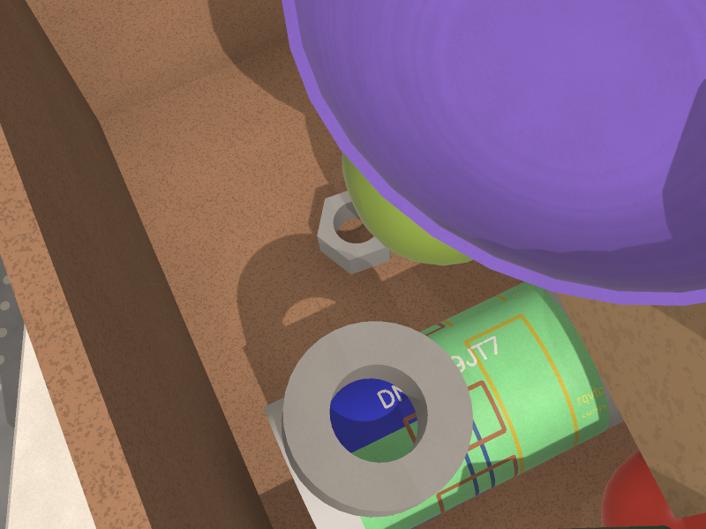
> What's the depth to the point at <203, 72>? Roughly is fine.
Maybe 0.44 m.
> Tell me the distance from the viewpoint to the point at <544, 364>. Roughly is fine.
Approximately 0.31 m.
> Give the 3D distance separating the point at <203, 72> and the point at <430, 389>. Roughly is fine.
About 0.23 m.
> How far off is the point at <549, 487> from the point at <6, 143>? Roughly is fine.
I get 0.26 m.
> Along the viewing direction, how far away is the point at <6, 143>? Roughly is fine.
It's 0.18 m away.
> Let me know the depth of the point at <496, 402>. Roughly is fine.
The camera is 0.31 m from the point at <496, 402>.
> Of the two, the point at <321, 91> and the point at <549, 487>, which is closest to the camera?
Pretty sure it's the point at <321, 91>.
